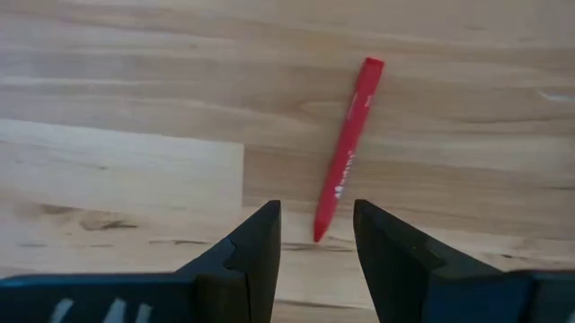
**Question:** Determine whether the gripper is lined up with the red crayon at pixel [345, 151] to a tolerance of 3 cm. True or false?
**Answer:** True

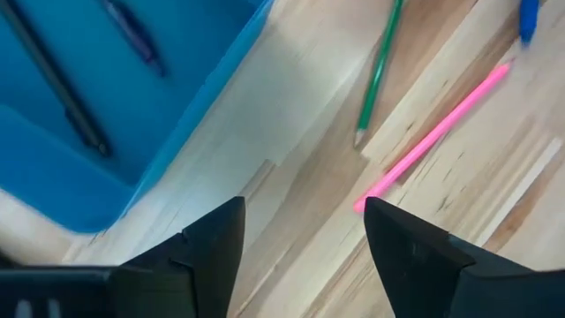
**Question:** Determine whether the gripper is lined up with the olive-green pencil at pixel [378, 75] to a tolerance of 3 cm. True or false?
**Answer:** False

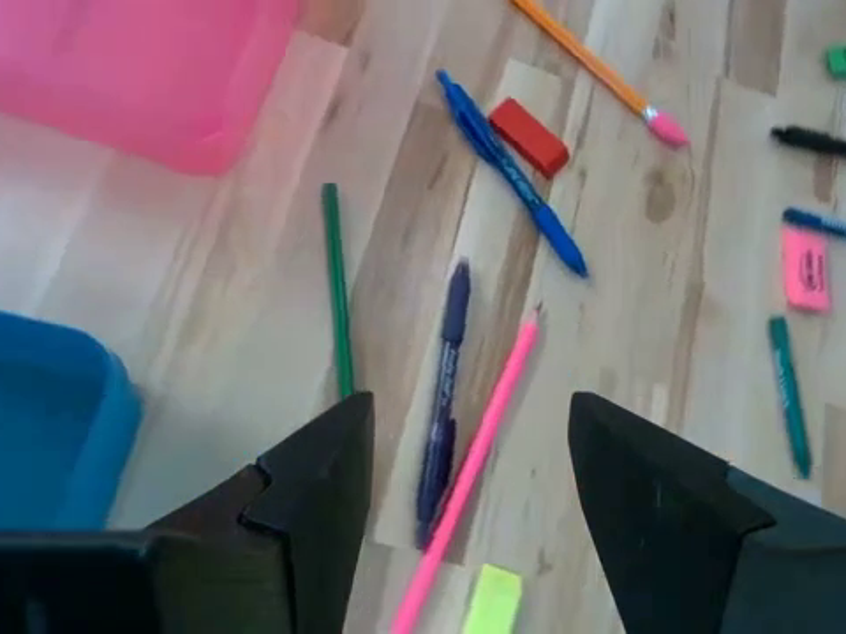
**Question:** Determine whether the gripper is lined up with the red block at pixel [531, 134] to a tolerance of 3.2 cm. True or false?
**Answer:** False

